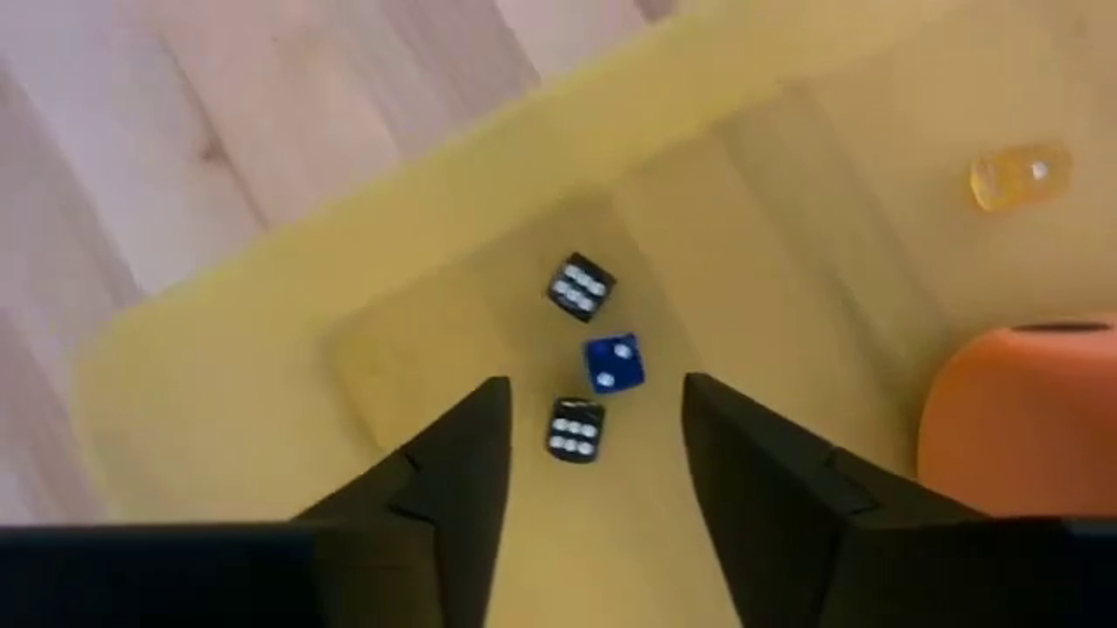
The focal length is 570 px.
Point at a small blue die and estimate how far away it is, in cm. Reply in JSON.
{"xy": [613, 363], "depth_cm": 14.8}
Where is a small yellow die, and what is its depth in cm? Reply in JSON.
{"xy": [1016, 178], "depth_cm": 13.4}
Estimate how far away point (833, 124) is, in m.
0.15
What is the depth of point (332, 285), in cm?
16.5
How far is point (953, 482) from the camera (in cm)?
12.6
